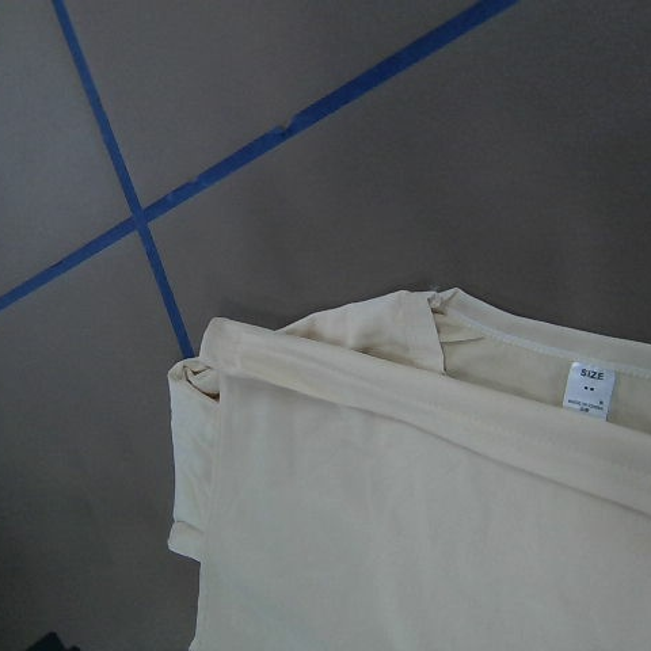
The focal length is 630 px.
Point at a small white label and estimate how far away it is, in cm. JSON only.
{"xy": [587, 392], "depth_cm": 30.4}
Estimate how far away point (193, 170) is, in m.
0.393
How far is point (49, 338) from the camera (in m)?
0.490
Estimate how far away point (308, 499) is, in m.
0.389
